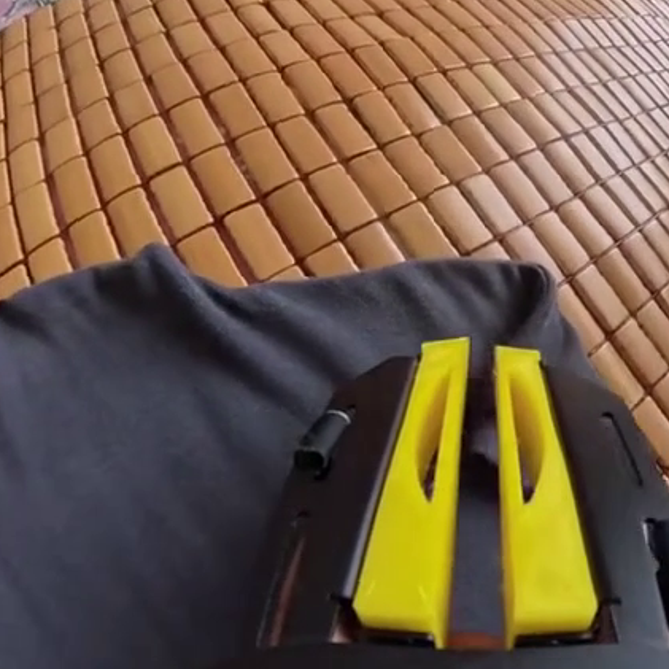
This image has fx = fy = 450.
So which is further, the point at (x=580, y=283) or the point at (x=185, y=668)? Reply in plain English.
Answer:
Probably the point at (x=580, y=283).
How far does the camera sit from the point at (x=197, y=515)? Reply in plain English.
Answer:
About 17.4 cm from the camera.
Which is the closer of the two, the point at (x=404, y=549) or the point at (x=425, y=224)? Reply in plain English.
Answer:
The point at (x=404, y=549), I think.
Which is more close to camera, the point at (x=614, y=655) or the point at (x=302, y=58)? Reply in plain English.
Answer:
The point at (x=614, y=655) is closer.
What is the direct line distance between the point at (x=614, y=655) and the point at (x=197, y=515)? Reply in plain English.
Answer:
Roughly 16.4 cm in a straight line.
